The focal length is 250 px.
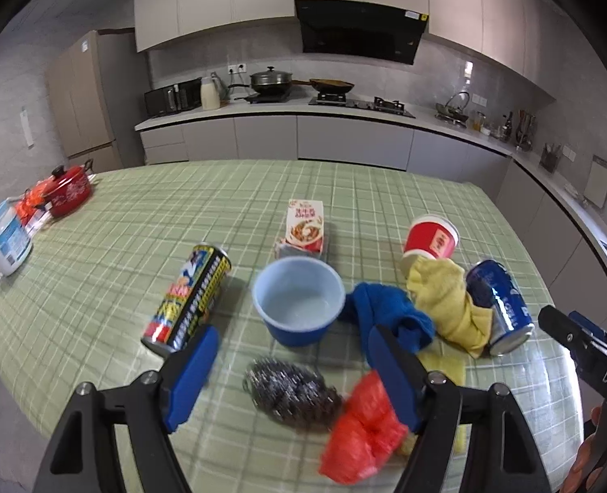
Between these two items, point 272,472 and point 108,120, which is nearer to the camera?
point 272,472

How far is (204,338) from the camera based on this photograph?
95 millimetres

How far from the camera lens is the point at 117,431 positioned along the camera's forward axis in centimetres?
13.4

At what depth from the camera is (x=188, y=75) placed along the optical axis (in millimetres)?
1667

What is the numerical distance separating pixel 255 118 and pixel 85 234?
136.8 cm

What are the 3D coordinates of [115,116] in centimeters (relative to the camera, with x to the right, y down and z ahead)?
(-144.8, -106.2, 132.3)

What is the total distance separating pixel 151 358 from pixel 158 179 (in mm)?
464

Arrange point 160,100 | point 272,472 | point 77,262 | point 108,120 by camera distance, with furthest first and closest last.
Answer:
point 160,100 → point 108,120 → point 77,262 → point 272,472

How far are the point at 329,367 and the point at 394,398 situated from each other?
0.486ft

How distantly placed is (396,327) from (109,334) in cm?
31.7

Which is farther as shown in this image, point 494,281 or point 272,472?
point 494,281

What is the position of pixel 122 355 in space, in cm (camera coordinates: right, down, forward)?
(-19.9, 11.8, 19.8)

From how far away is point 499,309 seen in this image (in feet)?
0.644

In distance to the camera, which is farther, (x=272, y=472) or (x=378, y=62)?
(x=378, y=62)

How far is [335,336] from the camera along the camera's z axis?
0.236 metres

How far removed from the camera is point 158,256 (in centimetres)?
31.6

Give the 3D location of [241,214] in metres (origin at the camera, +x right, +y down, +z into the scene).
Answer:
(-0.100, -0.052, 0.388)

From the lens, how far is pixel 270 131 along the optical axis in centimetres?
150.7

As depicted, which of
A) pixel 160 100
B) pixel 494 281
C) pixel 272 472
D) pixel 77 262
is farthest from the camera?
pixel 160 100

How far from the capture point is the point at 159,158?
1.712 meters

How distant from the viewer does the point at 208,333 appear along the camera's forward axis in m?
0.100

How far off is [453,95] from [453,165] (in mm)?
734

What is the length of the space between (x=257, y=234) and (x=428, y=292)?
23.8 centimetres
